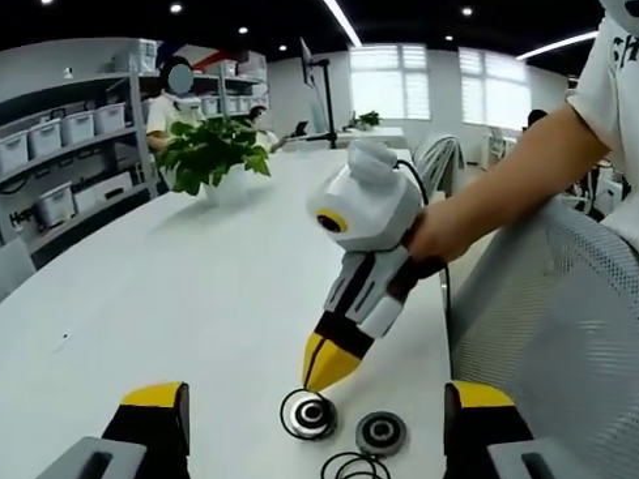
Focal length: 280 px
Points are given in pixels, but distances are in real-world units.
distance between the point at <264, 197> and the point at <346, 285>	28 in
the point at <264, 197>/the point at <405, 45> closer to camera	The point at <264, 197>
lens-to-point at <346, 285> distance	9 in
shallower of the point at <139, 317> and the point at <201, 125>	The point at <139, 317>
